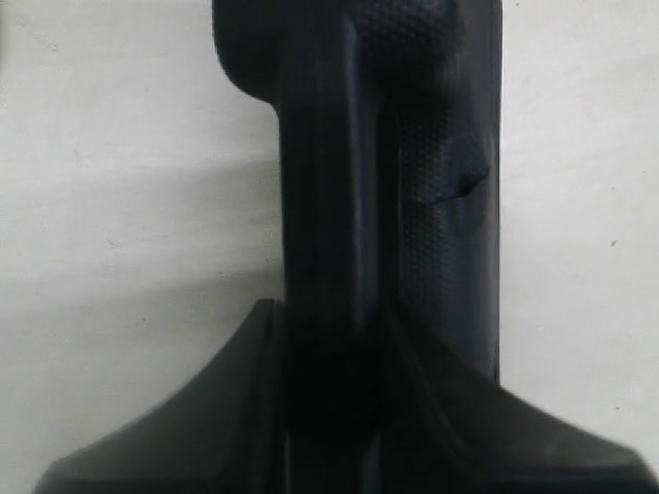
The distance separating the surface at x=550, y=313 and the surface at x=568, y=228 is roughly 6 cm.
Along the optical axis, the surface at x=266, y=220 lies beyond the surface at x=309, y=152 by 19 cm.
From the viewpoint of this photo, the surface at x=310, y=91 is 10 cm away.
